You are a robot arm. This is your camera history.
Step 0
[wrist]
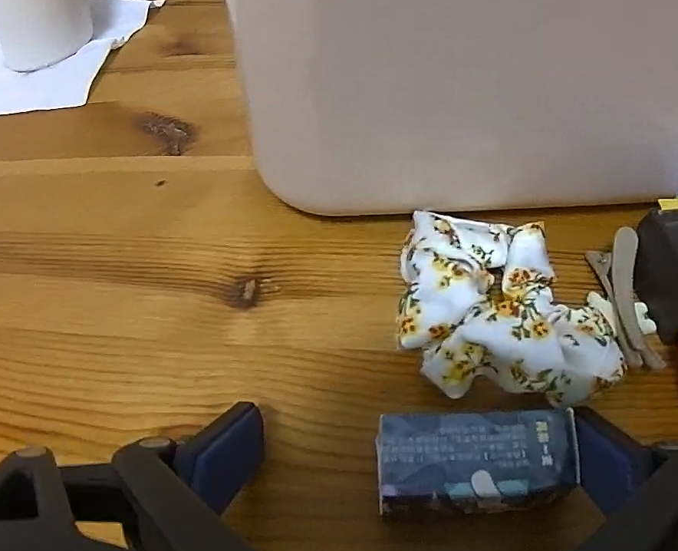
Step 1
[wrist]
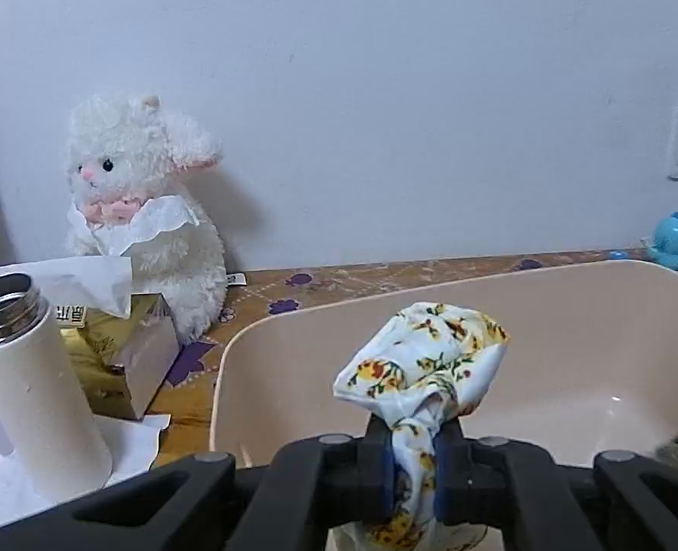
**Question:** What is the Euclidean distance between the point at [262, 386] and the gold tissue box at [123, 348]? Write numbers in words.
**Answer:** one hundred fifty millimetres

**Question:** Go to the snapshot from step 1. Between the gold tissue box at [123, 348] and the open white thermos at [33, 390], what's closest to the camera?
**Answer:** the open white thermos

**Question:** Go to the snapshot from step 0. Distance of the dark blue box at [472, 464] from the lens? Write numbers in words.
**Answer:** one hundred thirty millimetres

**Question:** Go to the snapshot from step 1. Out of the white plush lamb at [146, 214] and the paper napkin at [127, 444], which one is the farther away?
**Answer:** the white plush lamb

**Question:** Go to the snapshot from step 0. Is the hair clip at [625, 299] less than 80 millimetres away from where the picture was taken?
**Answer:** no

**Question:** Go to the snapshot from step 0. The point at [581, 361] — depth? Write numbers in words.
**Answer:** one hundred forty-six millimetres

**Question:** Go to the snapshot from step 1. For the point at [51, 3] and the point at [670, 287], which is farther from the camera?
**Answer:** the point at [51, 3]

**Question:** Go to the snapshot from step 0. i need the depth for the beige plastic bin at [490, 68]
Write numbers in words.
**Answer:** one hundred sixty-two millimetres

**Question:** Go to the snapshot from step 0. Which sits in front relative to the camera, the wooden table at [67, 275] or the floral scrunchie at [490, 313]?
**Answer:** the floral scrunchie

